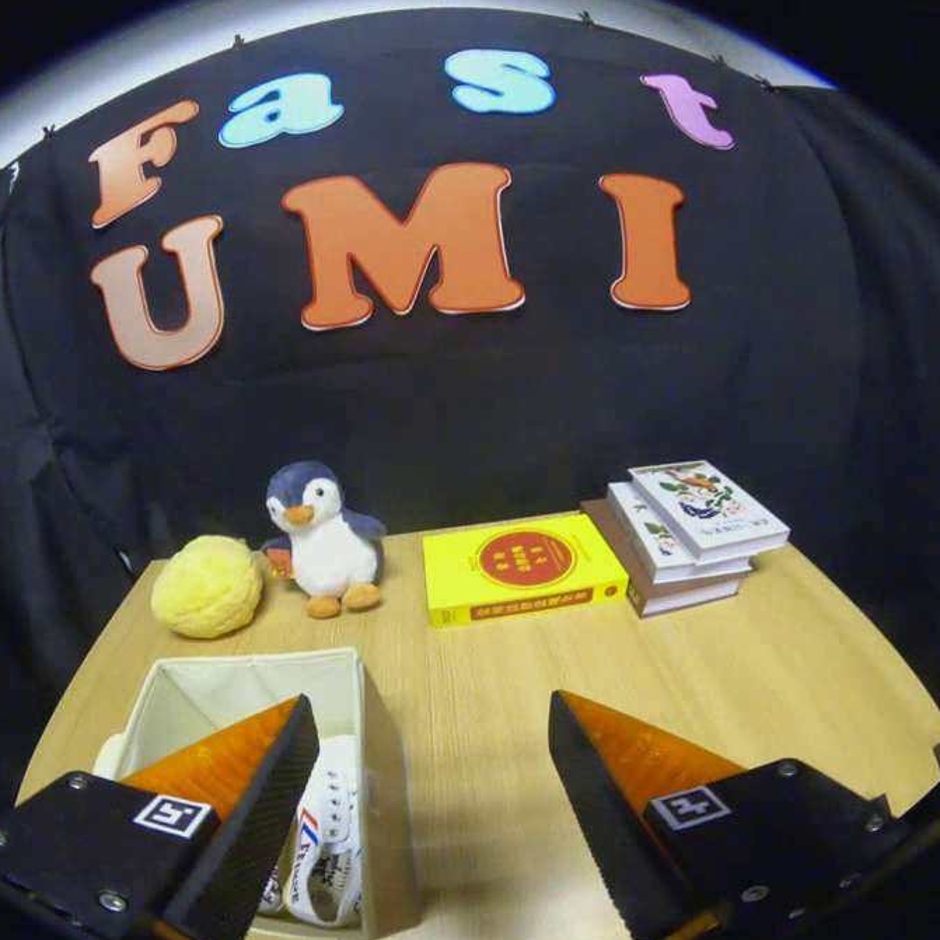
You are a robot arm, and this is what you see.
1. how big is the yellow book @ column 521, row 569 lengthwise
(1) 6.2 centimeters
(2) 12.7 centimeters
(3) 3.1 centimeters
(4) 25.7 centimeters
4
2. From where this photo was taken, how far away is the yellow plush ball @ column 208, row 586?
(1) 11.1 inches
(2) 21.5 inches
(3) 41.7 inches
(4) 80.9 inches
2
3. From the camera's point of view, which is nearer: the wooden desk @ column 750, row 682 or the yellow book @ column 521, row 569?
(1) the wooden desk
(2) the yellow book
1
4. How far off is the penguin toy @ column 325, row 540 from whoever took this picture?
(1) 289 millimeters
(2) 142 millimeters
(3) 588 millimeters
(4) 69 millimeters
3
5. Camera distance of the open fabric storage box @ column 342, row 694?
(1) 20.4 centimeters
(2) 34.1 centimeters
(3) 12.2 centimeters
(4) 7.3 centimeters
2
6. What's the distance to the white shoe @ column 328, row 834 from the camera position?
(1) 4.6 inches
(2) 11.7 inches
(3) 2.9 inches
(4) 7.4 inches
2
